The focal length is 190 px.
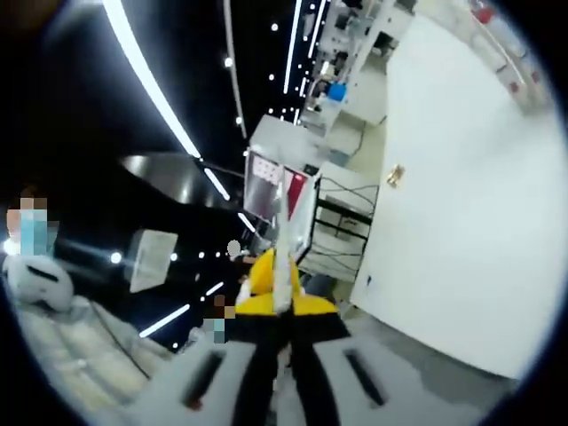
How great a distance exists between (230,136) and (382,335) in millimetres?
4318

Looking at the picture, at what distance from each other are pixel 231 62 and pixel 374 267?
122.72 inches

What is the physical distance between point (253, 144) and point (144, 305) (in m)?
4.425

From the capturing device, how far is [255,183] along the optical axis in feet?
2.274

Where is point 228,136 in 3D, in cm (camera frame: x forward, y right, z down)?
(377.5, -124.5, -167.6)

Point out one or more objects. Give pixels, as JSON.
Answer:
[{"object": "white helmet", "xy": [37, 271]}, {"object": "red-and-white panel", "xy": [288, 191]}]

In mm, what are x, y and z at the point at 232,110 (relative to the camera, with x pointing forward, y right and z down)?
(3424, -1112, -2145)

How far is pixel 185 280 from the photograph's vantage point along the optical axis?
149.79 inches

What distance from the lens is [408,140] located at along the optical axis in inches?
15.10

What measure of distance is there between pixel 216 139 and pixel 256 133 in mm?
1351

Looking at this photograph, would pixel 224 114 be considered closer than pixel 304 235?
No

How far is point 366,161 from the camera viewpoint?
2773mm

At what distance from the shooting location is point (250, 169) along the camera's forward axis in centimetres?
65.0

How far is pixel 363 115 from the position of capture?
2466 mm

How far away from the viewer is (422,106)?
323mm

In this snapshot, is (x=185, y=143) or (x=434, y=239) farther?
(x=185, y=143)

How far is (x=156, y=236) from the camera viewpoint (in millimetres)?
2072

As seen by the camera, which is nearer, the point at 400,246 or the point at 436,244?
the point at 436,244
